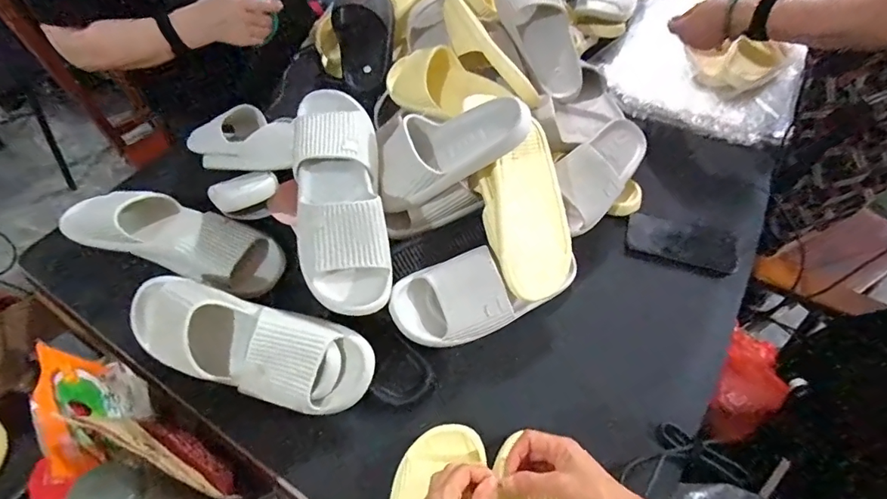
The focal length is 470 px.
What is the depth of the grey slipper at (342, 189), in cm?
60.7
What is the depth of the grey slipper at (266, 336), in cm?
57.5
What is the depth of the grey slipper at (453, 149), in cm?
62.3
